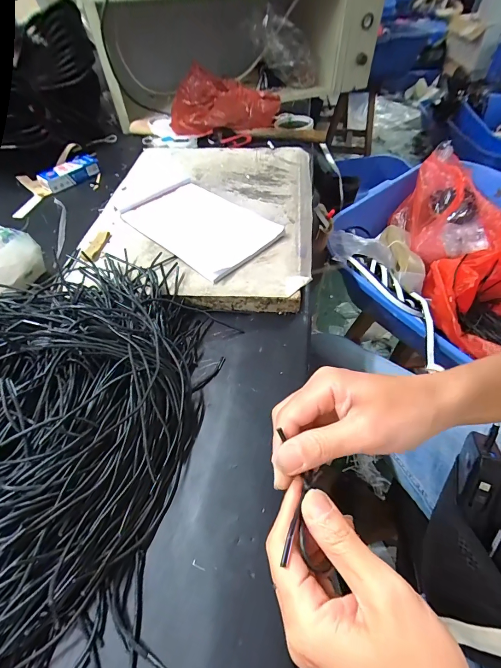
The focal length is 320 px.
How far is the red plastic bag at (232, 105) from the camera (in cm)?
72.4
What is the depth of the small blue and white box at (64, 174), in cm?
60.0
